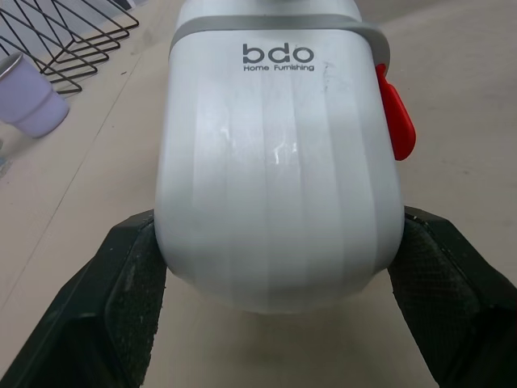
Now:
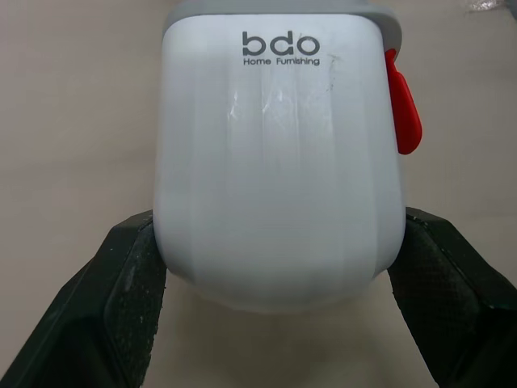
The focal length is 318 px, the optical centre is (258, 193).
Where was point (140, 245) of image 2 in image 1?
on the gripper
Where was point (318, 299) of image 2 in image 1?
on the gripper
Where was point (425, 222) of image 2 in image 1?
on the gripper
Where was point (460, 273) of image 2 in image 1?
on the gripper
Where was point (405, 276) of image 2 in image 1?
on the gripper
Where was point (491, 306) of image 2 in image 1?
on the gripper
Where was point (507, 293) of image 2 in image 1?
on the gripper
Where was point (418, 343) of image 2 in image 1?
on the gripper
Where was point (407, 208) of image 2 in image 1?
on the gripper
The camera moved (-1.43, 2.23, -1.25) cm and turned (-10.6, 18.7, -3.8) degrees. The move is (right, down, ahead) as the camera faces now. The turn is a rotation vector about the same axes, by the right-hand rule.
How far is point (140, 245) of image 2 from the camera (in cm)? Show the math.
Same point in image 1: it moves with the camera, so can't triangulate
Depth ~ 7.2 cm
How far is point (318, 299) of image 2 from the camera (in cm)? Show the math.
Same point in image 1: it moves with the camera, so can't triangulate
Depth ~ 7.1 cm
